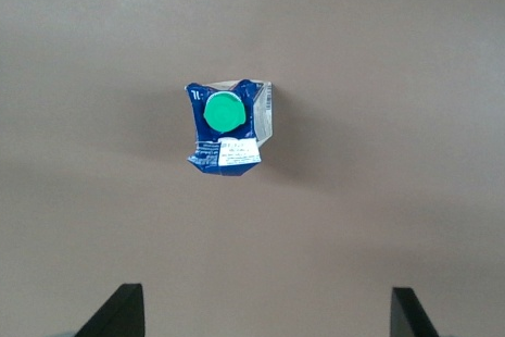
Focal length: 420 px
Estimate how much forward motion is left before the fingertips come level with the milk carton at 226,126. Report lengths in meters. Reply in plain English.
The approach-axis offset between the TCP and the milk carton at 226,126 is 0.200 meters.

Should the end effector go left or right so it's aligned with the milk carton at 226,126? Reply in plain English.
To center on the milk carton at 226,126, the arm must translate left.

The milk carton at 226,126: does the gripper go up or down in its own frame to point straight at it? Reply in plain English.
In the gripper's own frame, the vertical direction toward the milk carton at 226,126 is up.

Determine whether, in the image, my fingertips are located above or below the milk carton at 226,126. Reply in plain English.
The fingertips appear below the milk carton at 226,126 in the image.

